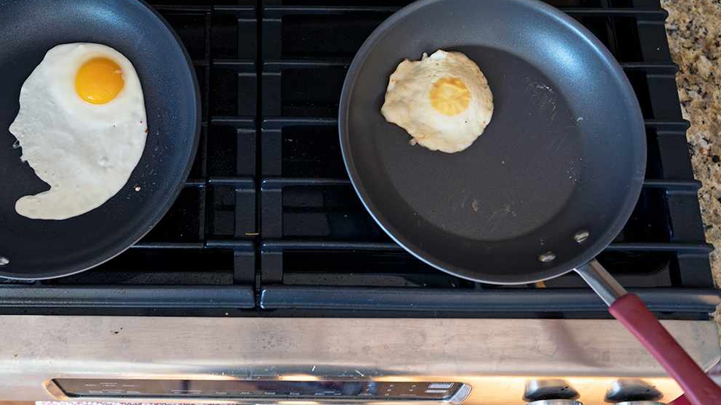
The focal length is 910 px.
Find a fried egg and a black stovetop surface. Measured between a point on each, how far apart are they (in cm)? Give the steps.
Fried egg: at (78, 127), depth ≈ 74.0 cm
Black stovetop surface: at (267, 17), depth ≈ 76.4 cm
Gap across the image ≈ 17.9 cm
Depth gap = 76.4 - 74.0 = 2.4 cm
Straight-line distance = sqrt(gap across the image^2 + depth gap^2) = sqrt(17.9^2 + 2.4^2) = 18.1 cm
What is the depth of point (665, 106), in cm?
75.2
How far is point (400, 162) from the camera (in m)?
0.733
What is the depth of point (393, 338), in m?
0.694
